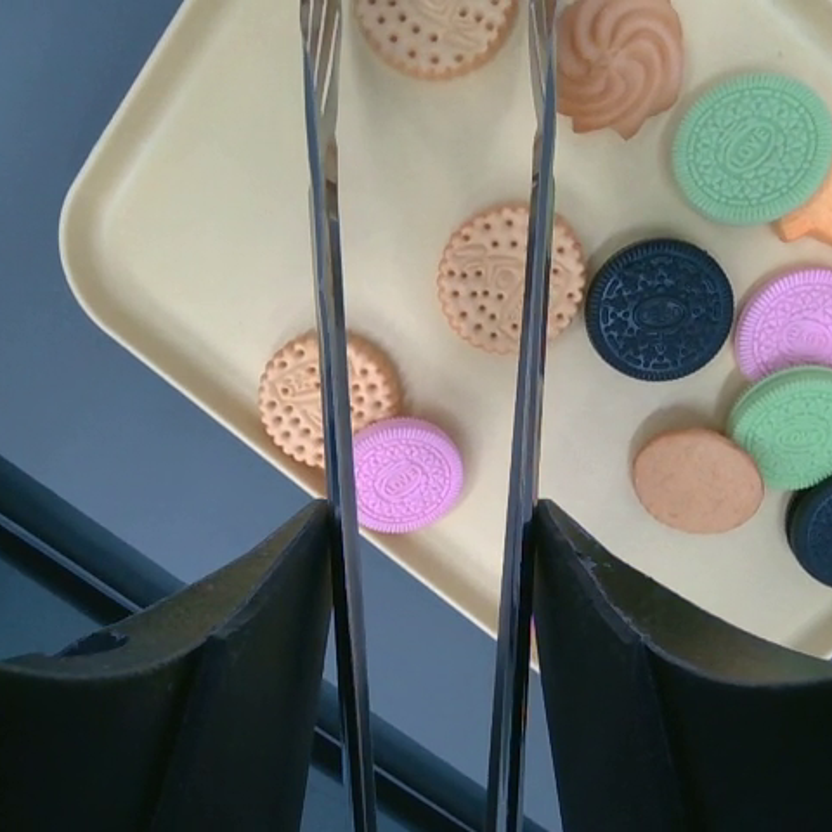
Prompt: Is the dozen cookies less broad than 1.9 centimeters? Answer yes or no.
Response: no

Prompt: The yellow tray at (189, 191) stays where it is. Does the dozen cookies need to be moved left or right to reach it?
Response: left

